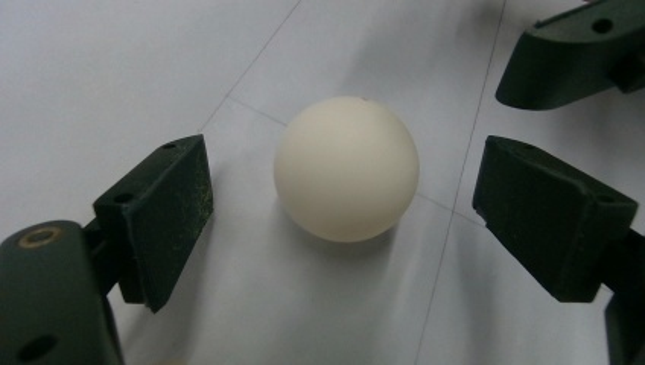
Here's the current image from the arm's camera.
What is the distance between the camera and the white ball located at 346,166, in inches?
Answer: 3.0
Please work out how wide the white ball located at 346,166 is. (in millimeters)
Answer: 37
